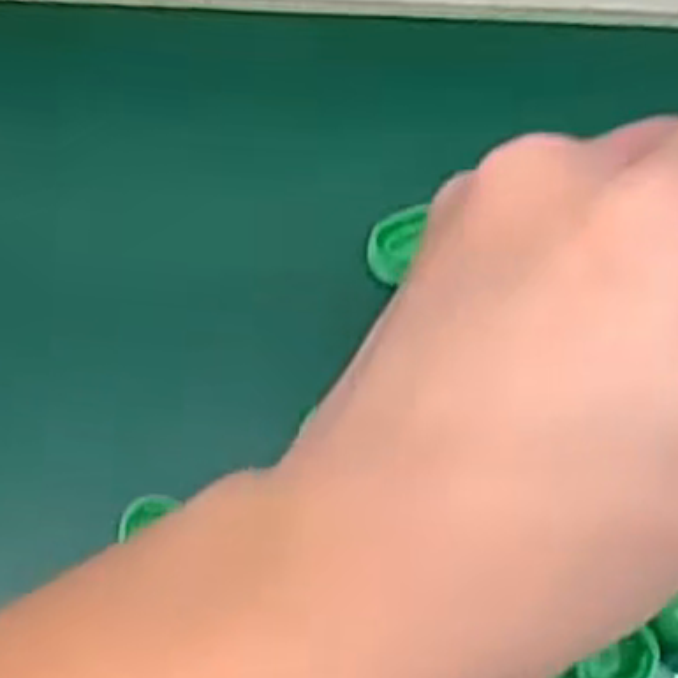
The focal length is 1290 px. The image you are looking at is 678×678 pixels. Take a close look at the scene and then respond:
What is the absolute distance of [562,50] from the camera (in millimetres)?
318

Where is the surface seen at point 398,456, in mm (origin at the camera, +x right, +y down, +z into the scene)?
(9, 17, 193)

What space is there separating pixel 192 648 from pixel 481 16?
0.619 feet

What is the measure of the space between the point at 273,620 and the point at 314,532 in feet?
0.047

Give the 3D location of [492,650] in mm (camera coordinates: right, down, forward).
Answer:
(22, 45, 190)

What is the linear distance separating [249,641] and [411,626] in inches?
0.93

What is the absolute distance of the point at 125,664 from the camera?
7.41 inches

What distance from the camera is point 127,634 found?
19.1 centimetres

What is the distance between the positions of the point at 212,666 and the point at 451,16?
18.9cm

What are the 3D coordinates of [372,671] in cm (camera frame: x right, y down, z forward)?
(0.5, 4.8, 19.0)

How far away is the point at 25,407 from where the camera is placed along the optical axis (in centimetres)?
30.5

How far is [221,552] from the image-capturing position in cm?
19.8

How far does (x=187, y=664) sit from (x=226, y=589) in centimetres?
1.2

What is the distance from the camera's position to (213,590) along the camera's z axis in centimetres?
19.3

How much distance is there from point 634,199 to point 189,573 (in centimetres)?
8.6

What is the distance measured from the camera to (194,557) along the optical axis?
0.198 m

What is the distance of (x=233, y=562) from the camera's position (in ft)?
0.643

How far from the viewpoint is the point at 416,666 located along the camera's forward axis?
19.0 cm
